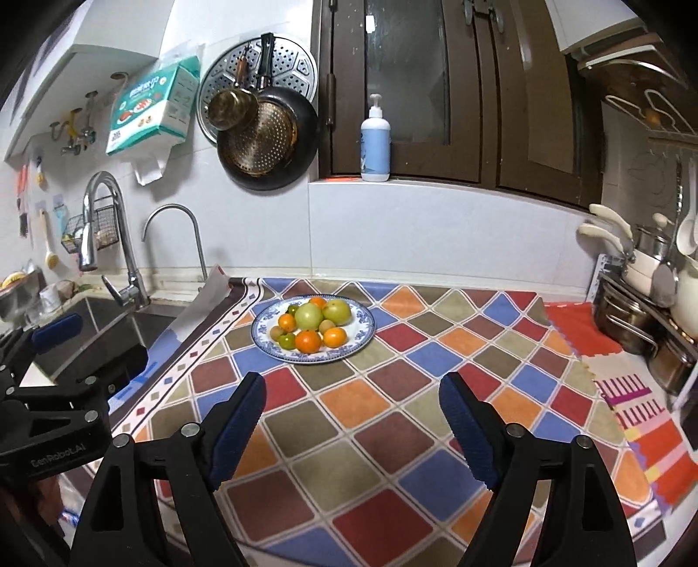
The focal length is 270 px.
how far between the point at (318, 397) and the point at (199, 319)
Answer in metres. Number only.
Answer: 0.33
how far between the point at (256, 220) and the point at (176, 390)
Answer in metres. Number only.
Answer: 0.39
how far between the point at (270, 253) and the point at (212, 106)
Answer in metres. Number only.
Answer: 0.35
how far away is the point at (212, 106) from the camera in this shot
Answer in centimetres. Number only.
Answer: 35
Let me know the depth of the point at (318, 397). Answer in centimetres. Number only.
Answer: 33
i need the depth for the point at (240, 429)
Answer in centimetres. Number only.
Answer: 8
